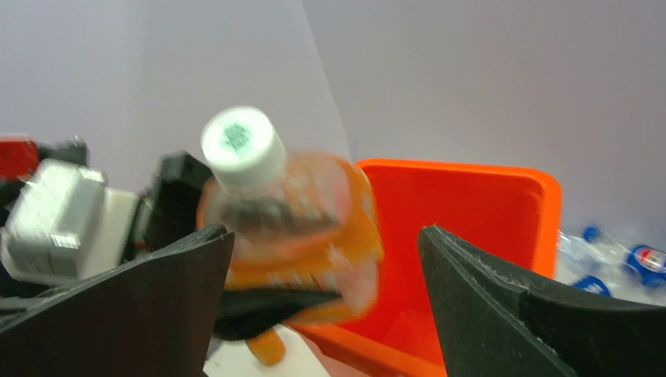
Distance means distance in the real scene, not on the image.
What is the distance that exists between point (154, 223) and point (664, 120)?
0.745m

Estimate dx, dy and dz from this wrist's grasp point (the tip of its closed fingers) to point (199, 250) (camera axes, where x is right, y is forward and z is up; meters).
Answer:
(-0.041, -0.037, -0.002)

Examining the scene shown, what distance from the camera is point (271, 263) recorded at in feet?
0.592

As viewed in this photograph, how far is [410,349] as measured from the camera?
670 mm

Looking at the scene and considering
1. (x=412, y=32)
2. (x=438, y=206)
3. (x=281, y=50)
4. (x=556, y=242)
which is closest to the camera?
(x=556, y=242)

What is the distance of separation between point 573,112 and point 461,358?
27.15 inches

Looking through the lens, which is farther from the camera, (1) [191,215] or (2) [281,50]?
(2) [281,50]

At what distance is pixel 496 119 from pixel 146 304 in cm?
77.7

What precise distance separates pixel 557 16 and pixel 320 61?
55.3cm

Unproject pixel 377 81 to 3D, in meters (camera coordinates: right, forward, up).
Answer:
(0.117, 0.855, 0.268)

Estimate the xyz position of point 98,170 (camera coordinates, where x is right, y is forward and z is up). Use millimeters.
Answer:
(-405, 589, 32)

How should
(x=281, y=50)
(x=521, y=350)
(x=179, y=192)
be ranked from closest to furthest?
(x=521, y=350) < (x=179, y=192) < (x=281, y=50)

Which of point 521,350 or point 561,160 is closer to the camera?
point 521,350

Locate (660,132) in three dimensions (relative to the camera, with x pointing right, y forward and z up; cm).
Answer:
(54.8, 56.1, 9.3)

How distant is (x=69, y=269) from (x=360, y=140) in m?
0.921

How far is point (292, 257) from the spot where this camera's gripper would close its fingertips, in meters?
0.033

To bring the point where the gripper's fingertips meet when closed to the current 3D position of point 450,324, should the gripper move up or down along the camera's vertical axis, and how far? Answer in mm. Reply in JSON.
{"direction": "down", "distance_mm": 27}

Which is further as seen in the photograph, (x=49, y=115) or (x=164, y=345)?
(x=49, y=115)

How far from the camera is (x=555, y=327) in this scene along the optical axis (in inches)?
2.38

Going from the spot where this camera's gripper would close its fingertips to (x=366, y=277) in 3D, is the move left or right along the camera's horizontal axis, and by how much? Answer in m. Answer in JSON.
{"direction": "right", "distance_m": 0.026}

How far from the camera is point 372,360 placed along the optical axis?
0.306 meters

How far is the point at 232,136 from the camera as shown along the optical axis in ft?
0.430

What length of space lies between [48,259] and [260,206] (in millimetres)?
96

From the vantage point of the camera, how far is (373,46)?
798 mm

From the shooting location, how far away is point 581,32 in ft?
1.779

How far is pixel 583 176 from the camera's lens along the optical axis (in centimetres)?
68.4

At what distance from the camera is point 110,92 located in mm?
581
